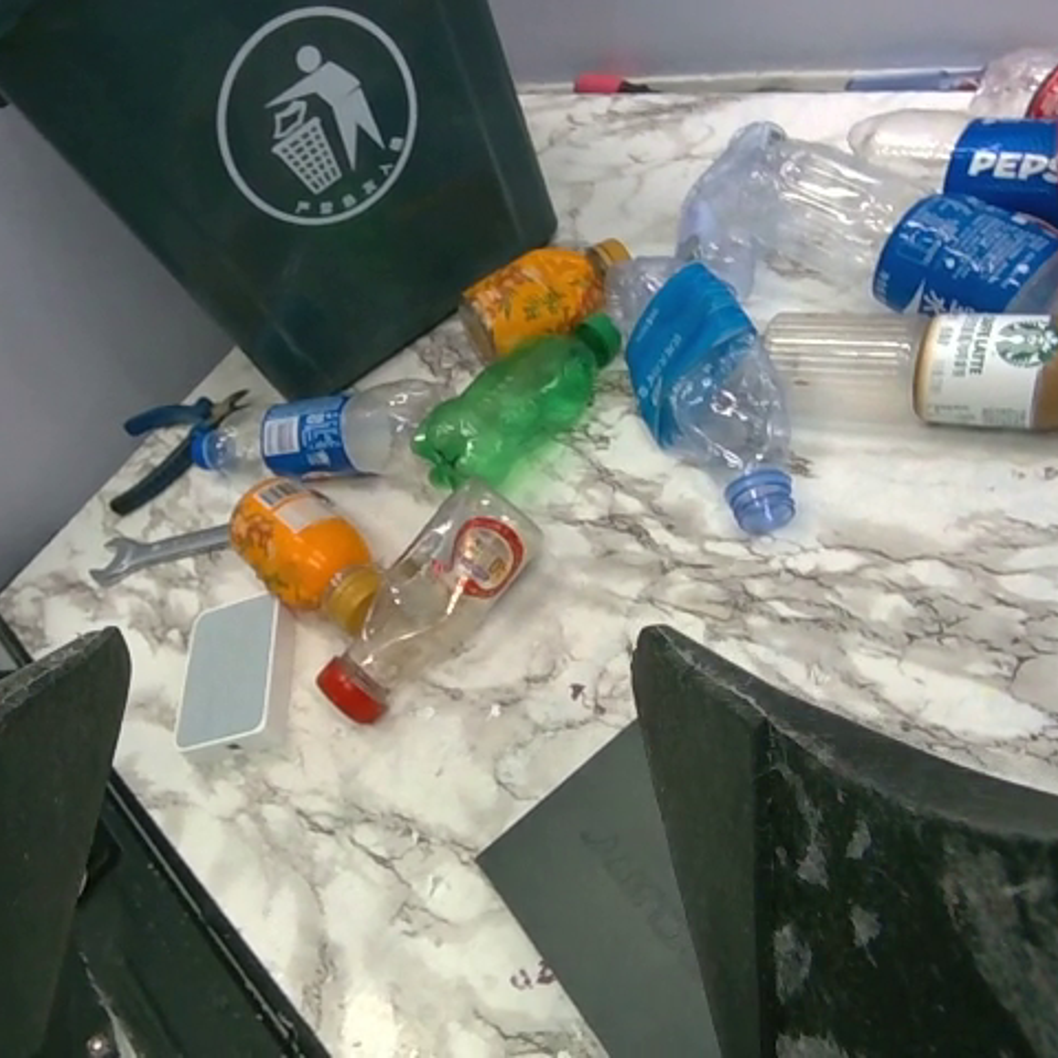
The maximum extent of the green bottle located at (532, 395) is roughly 16cm.
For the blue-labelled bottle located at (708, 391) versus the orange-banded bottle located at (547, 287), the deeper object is the orange-banded bottle.
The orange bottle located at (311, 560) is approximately 7cm in width.
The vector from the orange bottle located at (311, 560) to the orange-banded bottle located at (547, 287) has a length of 24cm.
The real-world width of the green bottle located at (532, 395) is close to 6cm.
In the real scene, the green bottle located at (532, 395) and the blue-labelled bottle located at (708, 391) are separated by 10cm, point to point.
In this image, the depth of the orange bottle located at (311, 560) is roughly 52cm.
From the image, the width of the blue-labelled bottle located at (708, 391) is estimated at 8cm.
